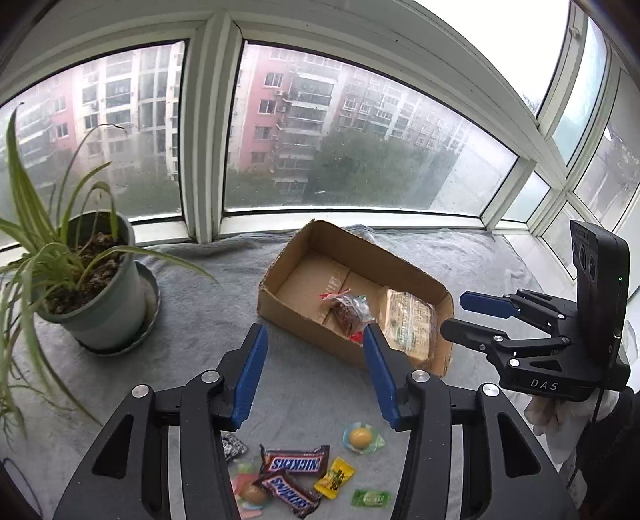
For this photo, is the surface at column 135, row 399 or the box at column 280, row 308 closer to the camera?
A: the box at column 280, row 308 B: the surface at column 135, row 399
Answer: B
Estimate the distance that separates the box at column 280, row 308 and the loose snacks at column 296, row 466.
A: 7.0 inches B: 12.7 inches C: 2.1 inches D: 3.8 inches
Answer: A
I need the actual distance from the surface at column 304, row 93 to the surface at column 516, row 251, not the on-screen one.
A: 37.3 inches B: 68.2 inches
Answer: A
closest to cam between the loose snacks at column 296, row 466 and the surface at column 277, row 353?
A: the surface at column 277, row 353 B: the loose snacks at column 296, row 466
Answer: B
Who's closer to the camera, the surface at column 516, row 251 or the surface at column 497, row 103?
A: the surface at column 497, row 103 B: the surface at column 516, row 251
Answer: A
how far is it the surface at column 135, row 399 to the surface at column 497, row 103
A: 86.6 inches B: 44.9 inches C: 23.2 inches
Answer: C
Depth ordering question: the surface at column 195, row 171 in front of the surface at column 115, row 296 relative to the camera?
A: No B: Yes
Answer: A
